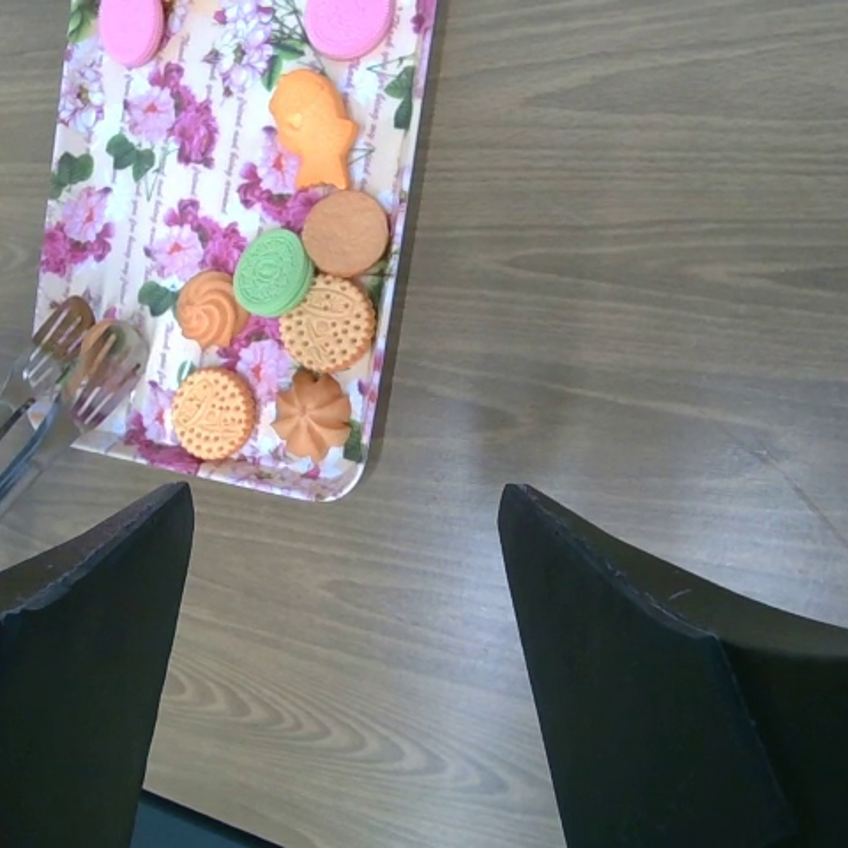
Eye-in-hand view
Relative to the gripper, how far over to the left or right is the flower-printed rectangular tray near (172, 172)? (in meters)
For the flower-printed rectangular tray near (172, 172): 0.092 meters left.
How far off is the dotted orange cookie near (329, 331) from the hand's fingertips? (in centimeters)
roughly 19.4 centimeters
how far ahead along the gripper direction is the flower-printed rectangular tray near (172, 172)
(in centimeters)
Approx. 26.4 centimeters.
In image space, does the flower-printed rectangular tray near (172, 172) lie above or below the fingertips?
In the frame, the flower-printed rectangular tray near (172, 172) is above the fingertips.
